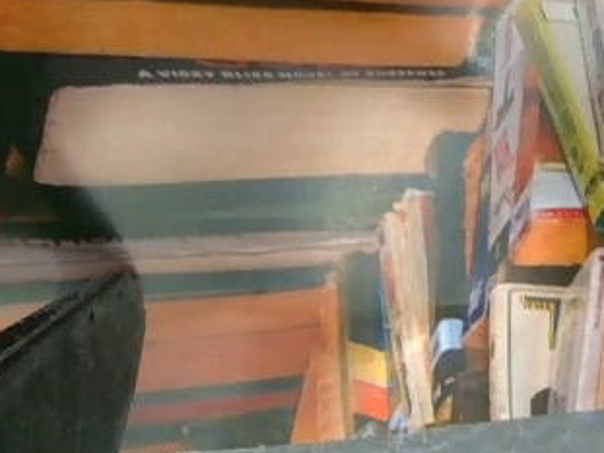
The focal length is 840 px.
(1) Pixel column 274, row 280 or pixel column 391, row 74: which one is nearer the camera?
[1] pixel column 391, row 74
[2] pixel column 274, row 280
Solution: 1
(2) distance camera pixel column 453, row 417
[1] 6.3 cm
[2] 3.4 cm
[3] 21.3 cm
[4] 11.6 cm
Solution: 3
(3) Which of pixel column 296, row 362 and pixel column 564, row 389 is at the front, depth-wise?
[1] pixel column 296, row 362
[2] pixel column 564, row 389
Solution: 1
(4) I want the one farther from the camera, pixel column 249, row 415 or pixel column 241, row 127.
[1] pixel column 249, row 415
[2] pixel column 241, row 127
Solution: 1
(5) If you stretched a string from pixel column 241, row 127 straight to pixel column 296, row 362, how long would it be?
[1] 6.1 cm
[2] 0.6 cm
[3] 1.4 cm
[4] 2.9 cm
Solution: 1
